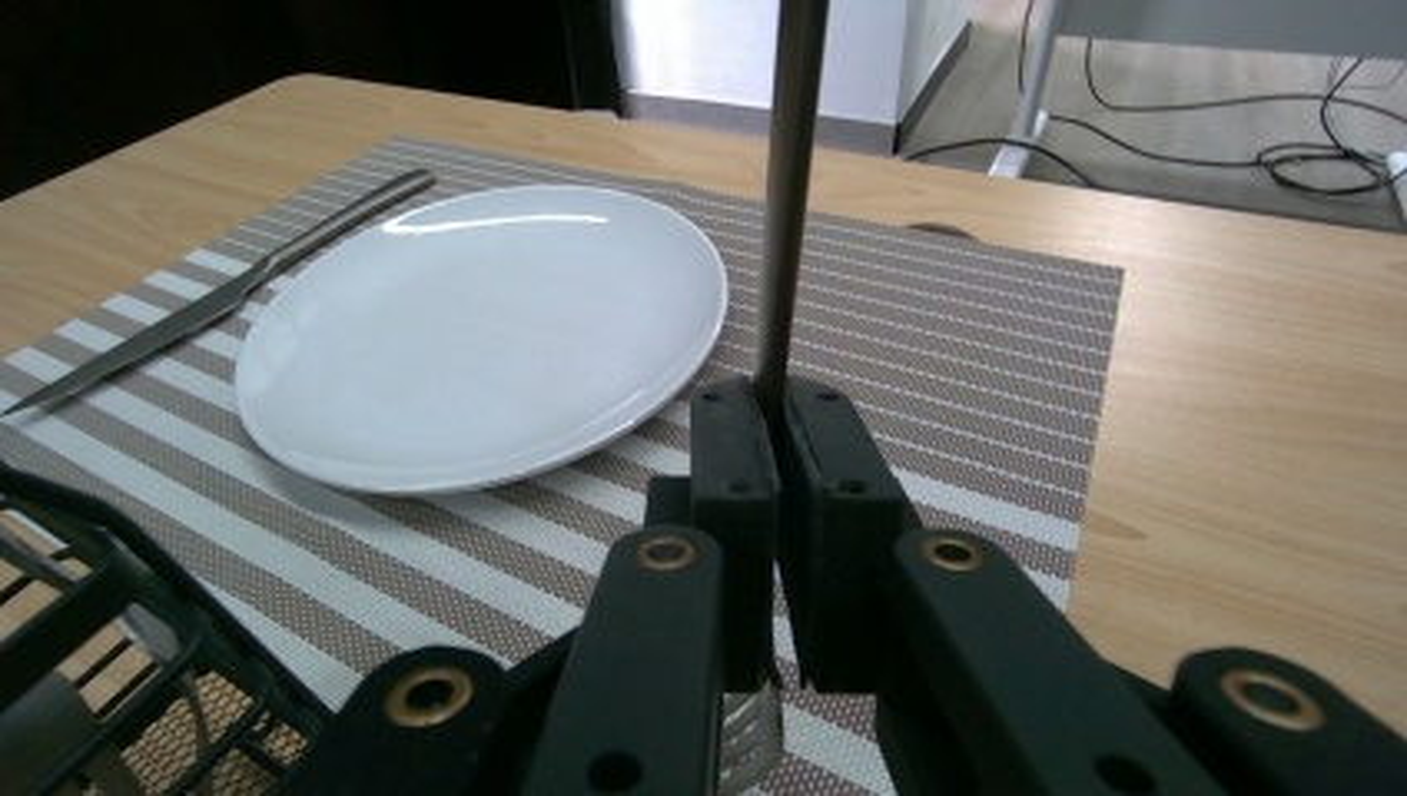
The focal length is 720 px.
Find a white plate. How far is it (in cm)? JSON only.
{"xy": [479, 333], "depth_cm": 31.1}
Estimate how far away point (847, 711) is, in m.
0.187
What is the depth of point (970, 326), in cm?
29.3
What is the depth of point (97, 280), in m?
0.378
